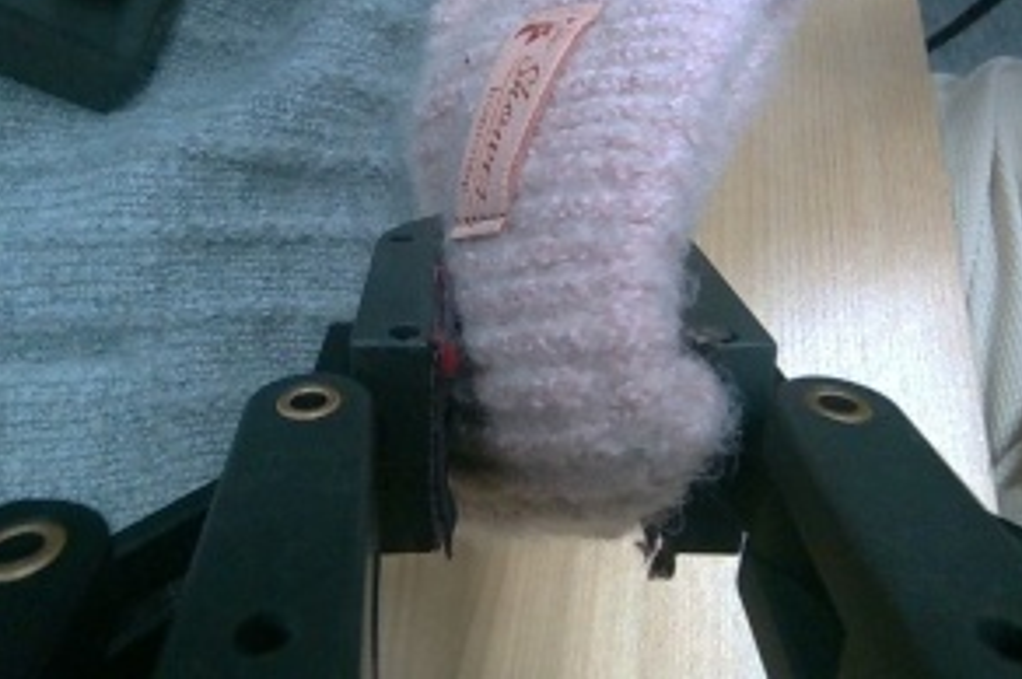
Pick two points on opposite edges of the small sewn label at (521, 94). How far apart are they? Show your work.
Real size ≈ 3.5 cm
Edge pixels: (456, 239), (560, 10)
Size in pixels = sqrt((560 - 456)^2 + (239 - 10)^2) = 252 px
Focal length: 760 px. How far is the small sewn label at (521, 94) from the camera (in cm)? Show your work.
Depth = focal length * real size / size in pixels = 760 * 3.5 / 252 = 10.6 cm
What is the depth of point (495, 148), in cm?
9.7
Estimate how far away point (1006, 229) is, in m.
0.249
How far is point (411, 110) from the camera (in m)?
0.131
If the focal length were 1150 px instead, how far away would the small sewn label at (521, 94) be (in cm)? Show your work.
Depth = focal length * real size / size in pixels = 1150 * 3.5 / 252 = 16.0 cm
